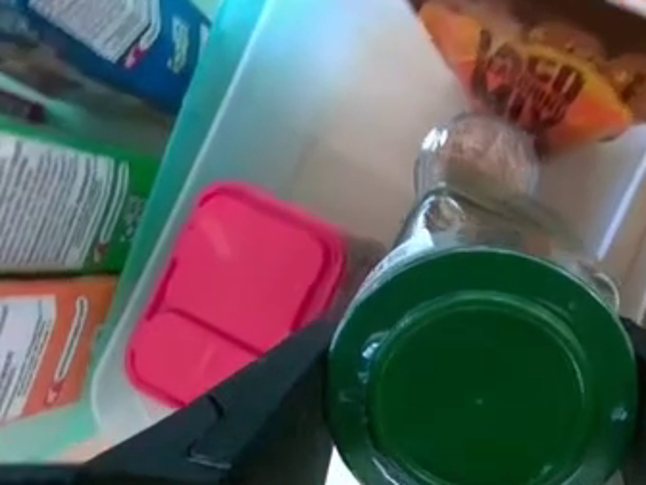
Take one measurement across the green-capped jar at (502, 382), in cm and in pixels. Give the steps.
Actual span ≈ 4.4 cm
Endpoints: (362, 289), (620, 461)
Span in the image = √((620 − 362)² + (461 − 289)²) = 310 px
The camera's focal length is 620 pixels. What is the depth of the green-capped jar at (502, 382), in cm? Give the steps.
Depth = focal length × actual span ÷ span in the image = 620 × 4.4 ÷ 310 = 8.8 cm
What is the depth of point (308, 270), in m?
0.170
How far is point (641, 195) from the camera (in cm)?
24.0
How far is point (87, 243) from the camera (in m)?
0.191
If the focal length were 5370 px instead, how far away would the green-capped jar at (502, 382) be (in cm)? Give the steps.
Depth = focal length × actual span ÷ span in the image = 5370 × 4.4 ÷ 310 = 76.2 cm
